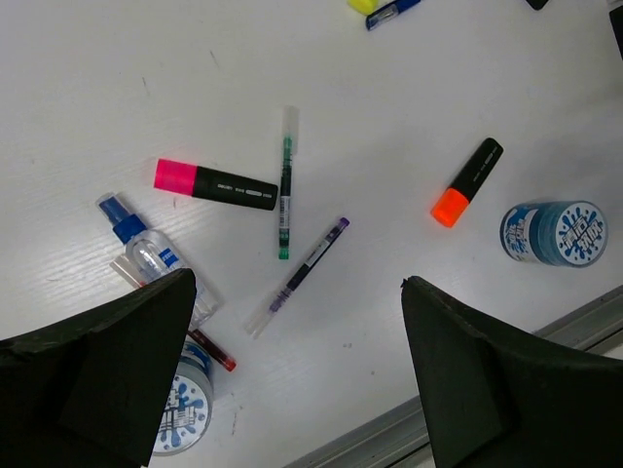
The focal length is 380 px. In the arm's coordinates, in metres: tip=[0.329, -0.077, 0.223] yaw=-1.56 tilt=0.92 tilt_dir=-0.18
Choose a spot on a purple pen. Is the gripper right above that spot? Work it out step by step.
Purple pen: at (258, 322)
Spot straight below the gripper: (252, 259)
Gap right in the picture ≈ 0.005 m
Gap up in the picture ≈ -0.058 m
Picture right, in the arm's axes = (cos(yaw), sin(yaw)) = (cos(-1.56), sin(-1.56)) = (0.011, -1.000)
Picture up, in the arm's axes = (-sin(yaw), cos(yaw)) = (1.000, 0.011)
Move = gap right · picture right + gap up · picture up = 0.005 · (0.011, -1.000) + (-0.058) · (1.000, 0.011) = (-0.058, -0.006) m
Target = tip + move = (0.329, -0.077) + (-0.058, -0.006) = (0.271, -0.083) m
Length of the move = √((-0.058)² + (-0.006)²) = 0.058 m
Lined up (within 0.02 m)? 0.058 ≥ 0.02, so no
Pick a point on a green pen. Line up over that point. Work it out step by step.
Green pen: at (290, 112)
Spot straight below the gripper: (252, 259)
Gap right in the picture ≈ 0.033 m
Gap up in the picture ≈ 0.137 m
Picture right, in the arm's axes = (cos(yaw), sin(yaw)) = (cos(-1.56), sin(-1.56)) = (0.011, -1.000)
Picture up, in the arm's axes = (-sin(yaw), cos(yaw)) = (1.000, 0.011)
Move = gap right · picture right + gap up · picture up = 0.033 · (0.011, -1.000) + 0.137 · (1.000, 0.011) = (0.137, -0.031) m
Target = tip + move = (0.329, -0.077) + (0.137, -0.031) = (0.466, -0.108) m
Length of the move = √(0.137² + (-0.031)²) = 0.140 m
Lined up before moving (within 0.02 m)? 0.140 ≥ 0.02, so no
